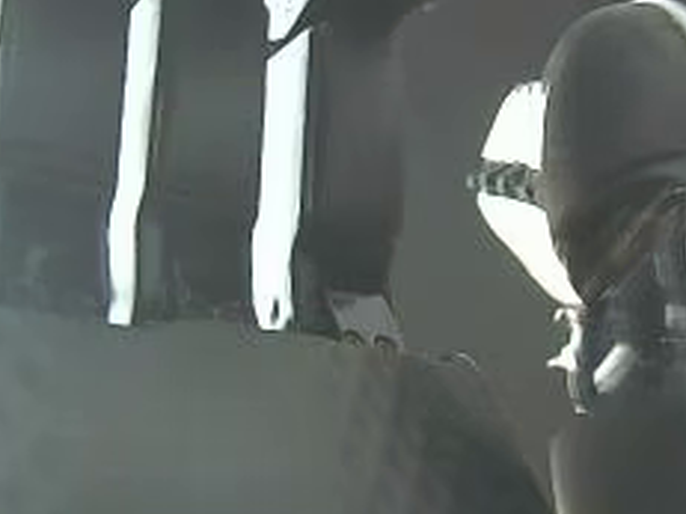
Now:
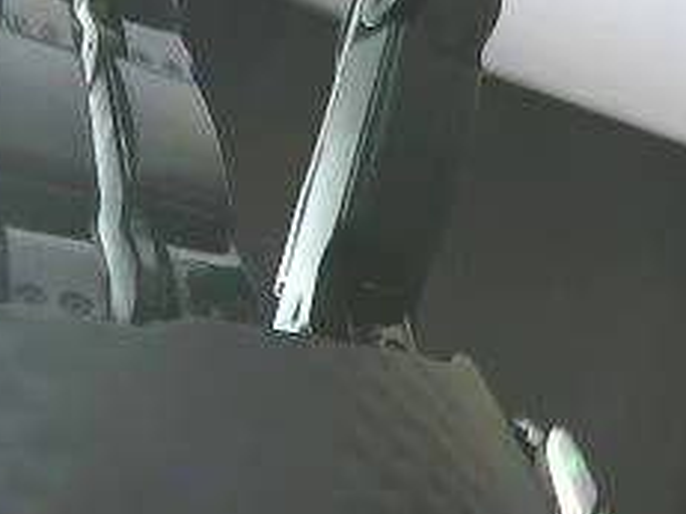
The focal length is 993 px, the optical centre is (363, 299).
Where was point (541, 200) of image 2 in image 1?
out of view
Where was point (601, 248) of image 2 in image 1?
out of view
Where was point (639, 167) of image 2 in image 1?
out of view
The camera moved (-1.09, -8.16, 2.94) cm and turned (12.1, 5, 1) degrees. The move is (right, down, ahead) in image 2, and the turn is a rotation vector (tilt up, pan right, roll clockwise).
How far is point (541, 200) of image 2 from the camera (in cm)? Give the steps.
Match in image 1: out of view, so can't triangulate
Depth by eye ≈ 98.3 cm
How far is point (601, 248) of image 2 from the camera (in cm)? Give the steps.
Match in image 1: out of view, so can't triangulate
Depth by eye ≈ 101.5 cm
